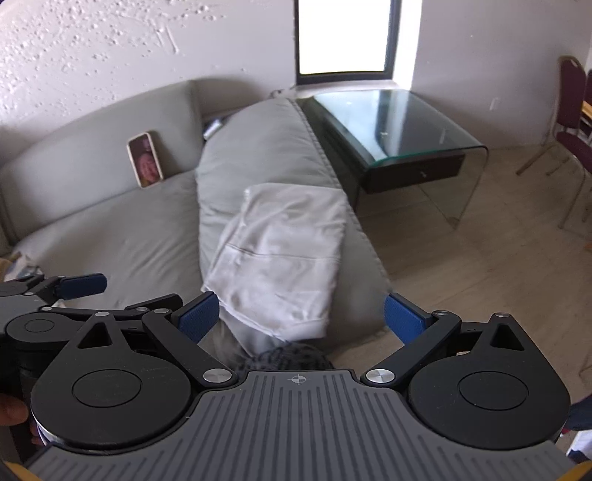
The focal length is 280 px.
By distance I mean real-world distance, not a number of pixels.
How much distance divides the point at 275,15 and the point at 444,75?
77.9 cm

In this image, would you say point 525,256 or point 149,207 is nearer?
point 149,207

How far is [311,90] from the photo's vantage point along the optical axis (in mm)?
929

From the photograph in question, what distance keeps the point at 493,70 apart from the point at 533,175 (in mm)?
767

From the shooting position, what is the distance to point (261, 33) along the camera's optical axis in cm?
65.1

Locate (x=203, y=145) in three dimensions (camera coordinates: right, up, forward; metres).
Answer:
(-0.279, 0.261, 0.710)

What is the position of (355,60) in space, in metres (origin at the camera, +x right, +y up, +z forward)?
(0.212, 0.708, 0.921)

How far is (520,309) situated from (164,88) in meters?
1.39

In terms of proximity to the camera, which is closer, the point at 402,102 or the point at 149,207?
the point at 149,207

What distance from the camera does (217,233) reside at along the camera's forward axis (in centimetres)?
52.4

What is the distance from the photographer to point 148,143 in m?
0.64

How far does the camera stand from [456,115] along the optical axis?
1115 mm

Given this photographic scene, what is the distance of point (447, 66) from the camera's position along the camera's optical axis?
909 mm

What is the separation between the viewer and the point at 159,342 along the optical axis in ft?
0.22

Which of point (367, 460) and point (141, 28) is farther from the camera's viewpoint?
point (141, 28)

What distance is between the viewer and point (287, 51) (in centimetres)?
71.8

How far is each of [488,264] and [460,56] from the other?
91.1 cm

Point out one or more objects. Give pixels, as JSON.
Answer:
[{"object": "folded white garment", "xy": [281, 255]}]
